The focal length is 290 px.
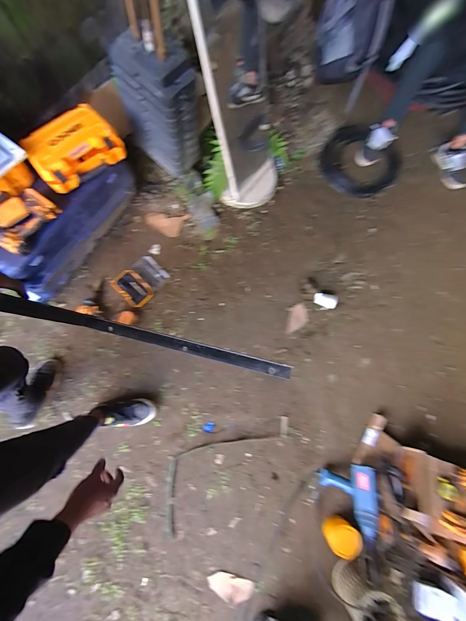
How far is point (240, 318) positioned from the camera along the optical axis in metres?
1.362

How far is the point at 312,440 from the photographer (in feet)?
4.101

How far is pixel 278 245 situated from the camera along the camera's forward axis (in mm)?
1416

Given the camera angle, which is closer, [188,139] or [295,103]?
[188,139]

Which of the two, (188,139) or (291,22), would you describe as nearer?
(188,139)

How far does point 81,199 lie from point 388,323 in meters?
1.470

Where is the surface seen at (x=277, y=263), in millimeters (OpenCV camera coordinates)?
(218, -228, 1401)

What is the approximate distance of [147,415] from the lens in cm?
120.4

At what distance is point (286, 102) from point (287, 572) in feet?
7.418

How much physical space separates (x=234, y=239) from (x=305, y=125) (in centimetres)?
76.4

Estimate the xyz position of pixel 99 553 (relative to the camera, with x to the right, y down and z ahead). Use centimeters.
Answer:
(-51.0, 92.6, 109.9)

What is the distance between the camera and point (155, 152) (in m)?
1.357

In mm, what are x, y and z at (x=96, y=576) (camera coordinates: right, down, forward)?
(-514, 998, 1083)

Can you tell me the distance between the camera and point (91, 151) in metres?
1.097

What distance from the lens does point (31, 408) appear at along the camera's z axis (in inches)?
42.14

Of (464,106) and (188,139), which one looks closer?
(188,139)

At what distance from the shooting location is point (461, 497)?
1091 mm

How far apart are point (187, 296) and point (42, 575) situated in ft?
3.458

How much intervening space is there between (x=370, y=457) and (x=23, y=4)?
2318 mm

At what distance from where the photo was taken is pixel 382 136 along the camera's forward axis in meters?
1.486

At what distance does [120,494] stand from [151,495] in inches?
4.73
